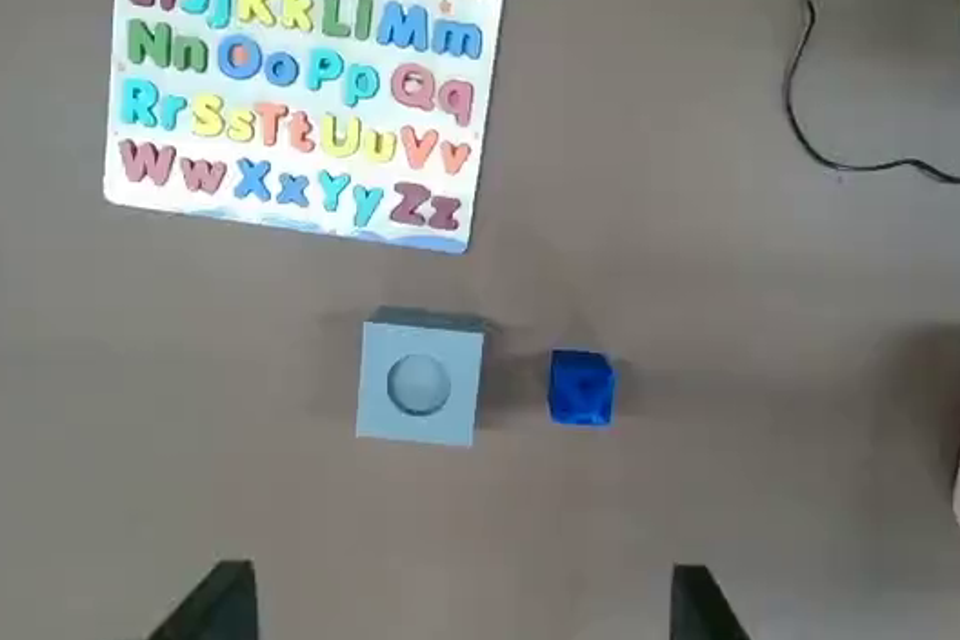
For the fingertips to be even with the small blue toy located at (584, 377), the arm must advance 39.4 centimeters.
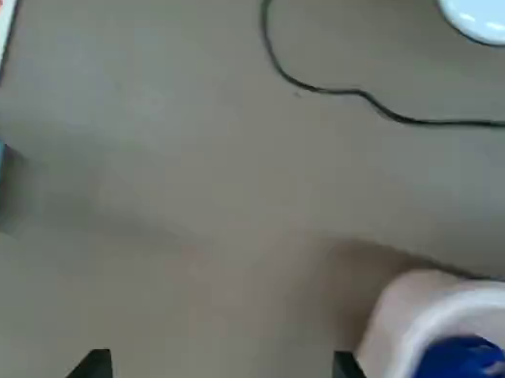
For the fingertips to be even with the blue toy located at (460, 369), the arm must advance 21.7 centimeters.
